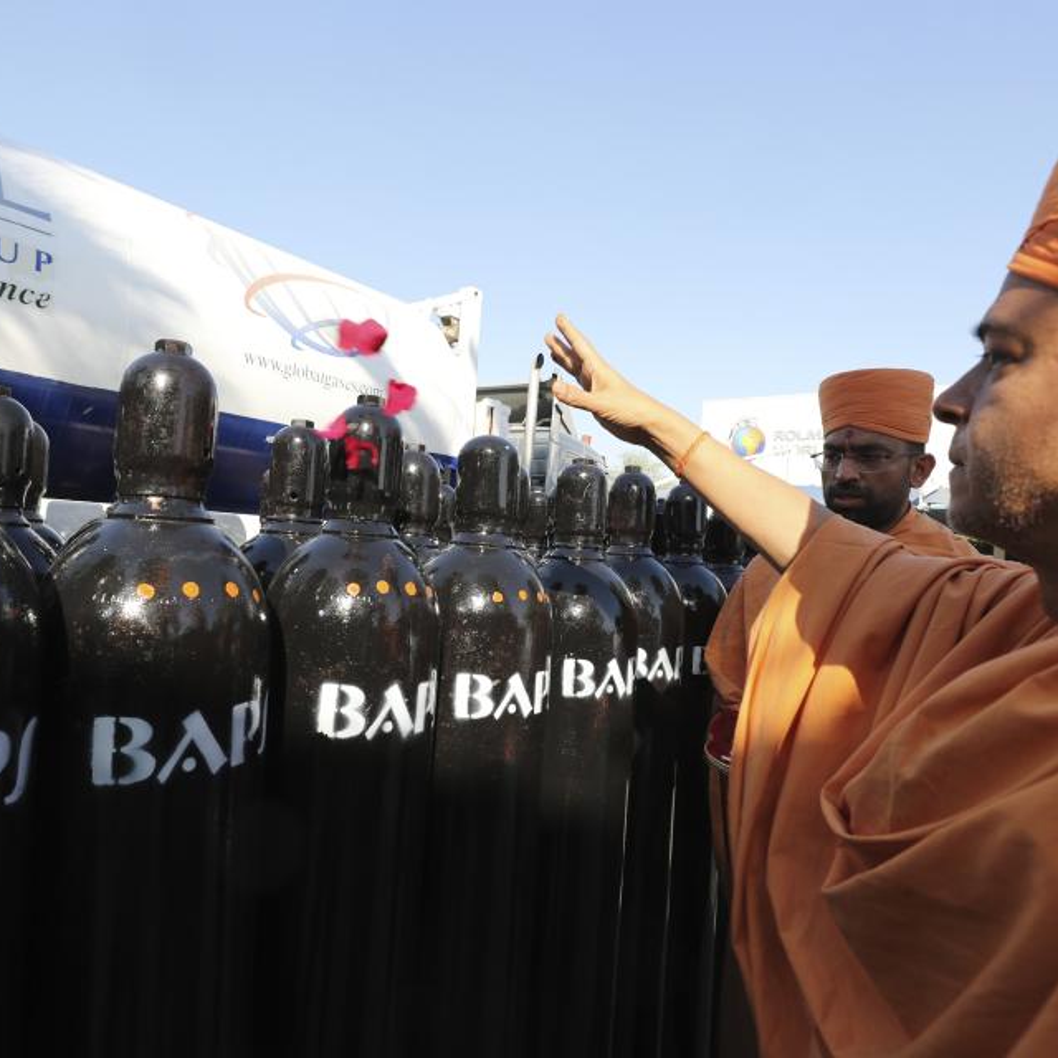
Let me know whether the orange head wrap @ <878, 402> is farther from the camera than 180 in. No.
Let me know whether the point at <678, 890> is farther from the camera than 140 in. No.
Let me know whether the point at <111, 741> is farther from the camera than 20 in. Yes.
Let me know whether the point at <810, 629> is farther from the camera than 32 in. Yes.
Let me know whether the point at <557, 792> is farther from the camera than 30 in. Yes.
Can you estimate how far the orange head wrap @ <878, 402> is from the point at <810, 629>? 98.8 cm.
